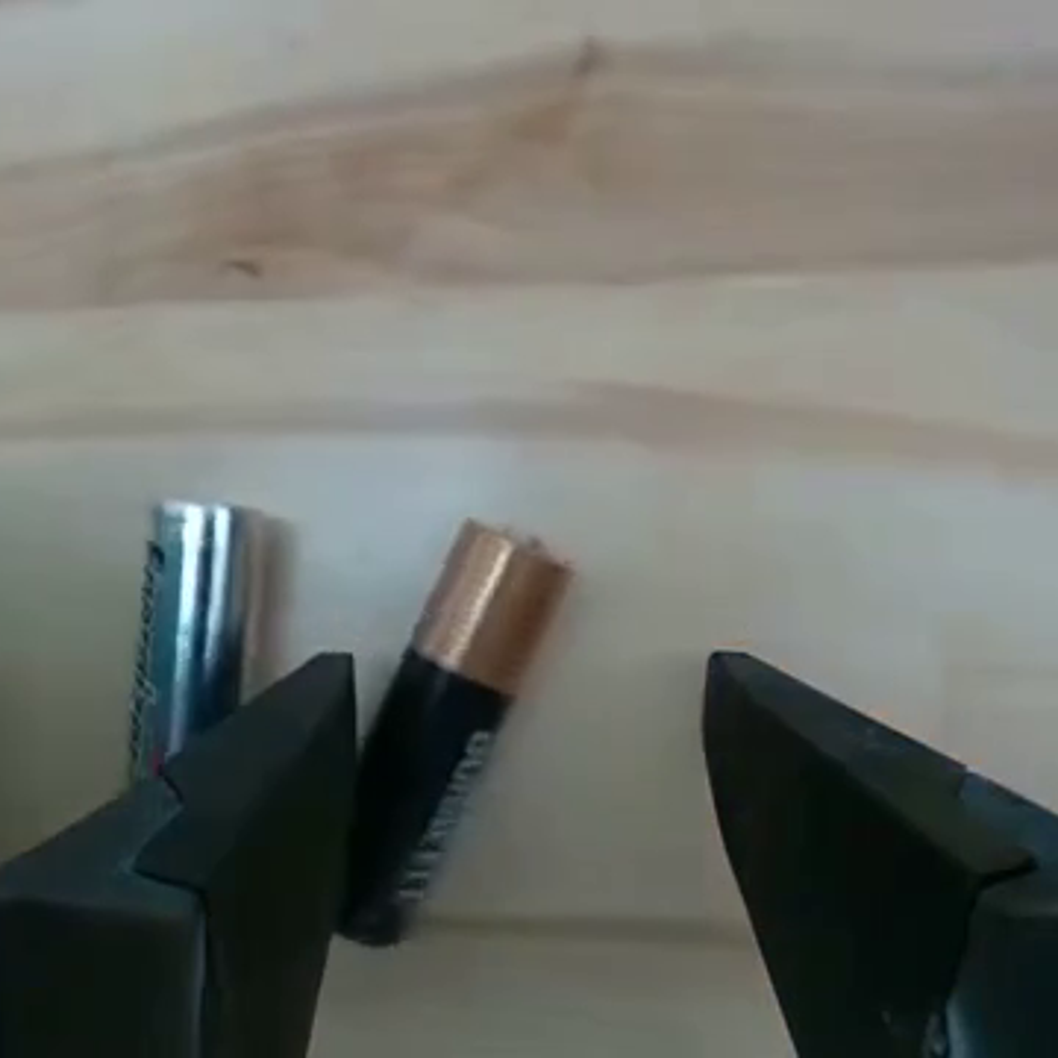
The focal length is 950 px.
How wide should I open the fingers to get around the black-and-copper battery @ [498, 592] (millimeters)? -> It measures about 13 millimeters.
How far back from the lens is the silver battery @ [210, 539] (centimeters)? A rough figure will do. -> 11 centimeters.
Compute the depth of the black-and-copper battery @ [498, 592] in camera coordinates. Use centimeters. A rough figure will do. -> It's about 11 centimeters away.
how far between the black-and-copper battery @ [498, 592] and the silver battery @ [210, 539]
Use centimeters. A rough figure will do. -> I'd say 4 centimeters.
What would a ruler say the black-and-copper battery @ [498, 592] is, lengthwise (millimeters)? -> It's about 50 millimeters long.
